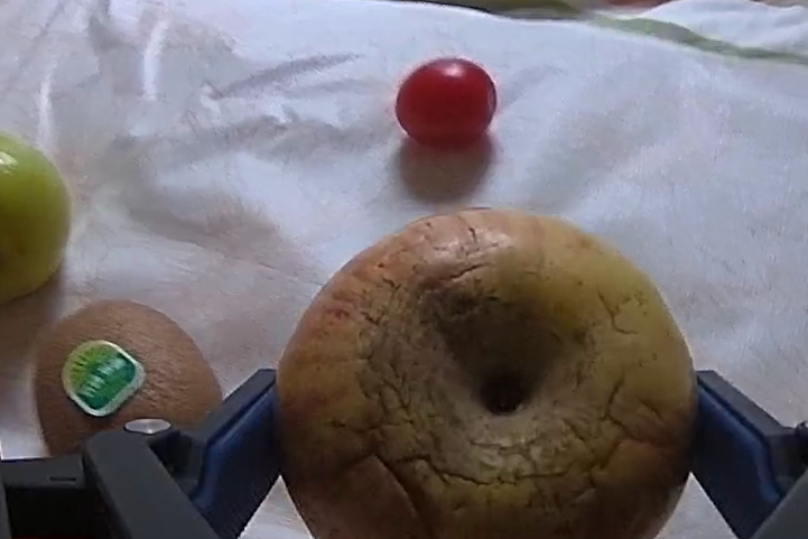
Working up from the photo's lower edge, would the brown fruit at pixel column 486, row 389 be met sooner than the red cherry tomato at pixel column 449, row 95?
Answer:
yes
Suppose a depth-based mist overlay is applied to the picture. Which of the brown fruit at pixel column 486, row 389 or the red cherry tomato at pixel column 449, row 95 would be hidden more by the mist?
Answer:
the red cherry tomato
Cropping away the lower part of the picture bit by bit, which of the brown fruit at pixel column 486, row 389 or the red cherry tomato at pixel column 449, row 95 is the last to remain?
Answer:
the red cherry tomato
